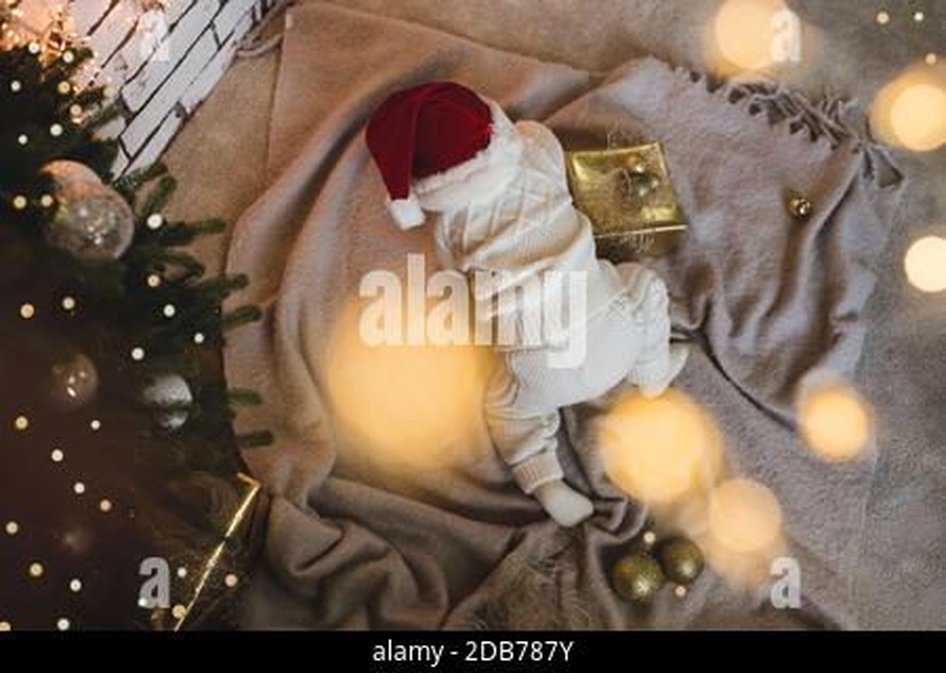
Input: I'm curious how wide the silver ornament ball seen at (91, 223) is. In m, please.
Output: 0.1
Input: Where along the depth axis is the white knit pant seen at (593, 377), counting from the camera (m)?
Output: 1.9
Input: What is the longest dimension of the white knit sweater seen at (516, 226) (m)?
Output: 0.3
